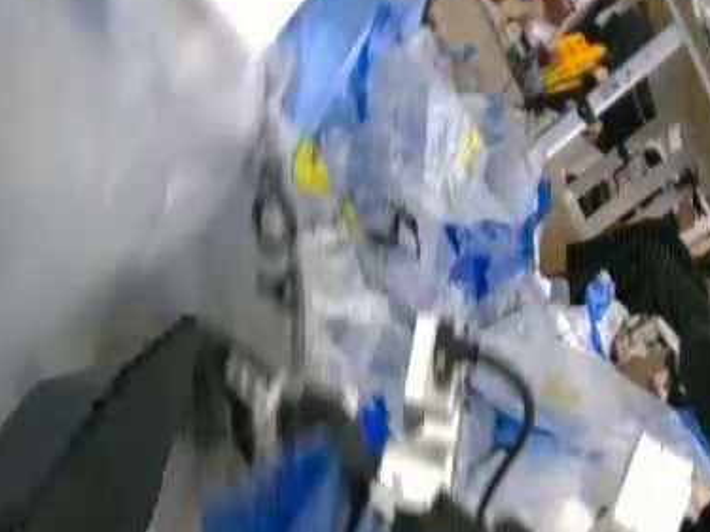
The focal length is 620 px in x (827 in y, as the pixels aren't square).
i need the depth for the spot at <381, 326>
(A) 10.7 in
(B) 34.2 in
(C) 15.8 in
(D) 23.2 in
(B) 34.2 in

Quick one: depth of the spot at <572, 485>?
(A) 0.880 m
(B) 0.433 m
(A) 0.880 m

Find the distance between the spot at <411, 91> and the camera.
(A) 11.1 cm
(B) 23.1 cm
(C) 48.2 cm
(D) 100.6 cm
(D) 100.6 cm

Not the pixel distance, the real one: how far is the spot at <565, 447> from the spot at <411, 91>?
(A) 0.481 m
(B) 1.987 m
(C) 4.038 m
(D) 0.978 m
(A) 0.481 m

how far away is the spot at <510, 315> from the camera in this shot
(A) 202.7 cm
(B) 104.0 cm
(B) 104.0 cm

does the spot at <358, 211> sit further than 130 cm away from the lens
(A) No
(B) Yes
(A) No

